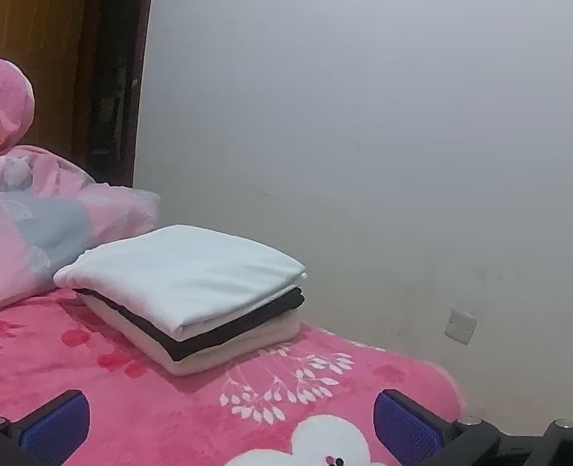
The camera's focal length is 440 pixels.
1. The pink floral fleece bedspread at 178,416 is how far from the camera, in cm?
about 42 cm
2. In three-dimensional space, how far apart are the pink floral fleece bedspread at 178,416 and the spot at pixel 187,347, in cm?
about 8 cm
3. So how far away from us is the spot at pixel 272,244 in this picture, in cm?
about 165 cm
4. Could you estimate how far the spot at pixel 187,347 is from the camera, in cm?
about 46 cm
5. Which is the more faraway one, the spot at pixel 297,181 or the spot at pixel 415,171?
the spot at pixel 297,181
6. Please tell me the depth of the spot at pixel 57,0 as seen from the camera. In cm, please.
about 214 cm
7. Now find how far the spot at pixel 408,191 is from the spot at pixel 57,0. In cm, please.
about 228 cm
